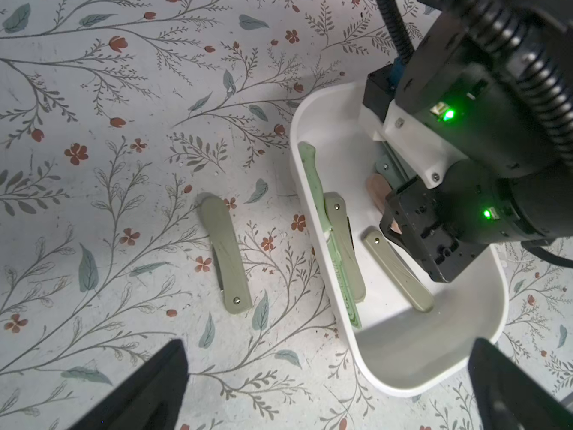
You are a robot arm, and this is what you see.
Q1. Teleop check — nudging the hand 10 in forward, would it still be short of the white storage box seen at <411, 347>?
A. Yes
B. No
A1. B

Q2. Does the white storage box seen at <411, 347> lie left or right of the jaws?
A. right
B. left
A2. A

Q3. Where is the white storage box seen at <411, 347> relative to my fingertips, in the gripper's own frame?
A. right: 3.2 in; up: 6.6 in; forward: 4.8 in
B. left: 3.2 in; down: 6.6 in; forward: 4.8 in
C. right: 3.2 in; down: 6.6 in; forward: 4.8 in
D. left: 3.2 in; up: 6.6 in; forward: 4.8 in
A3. C

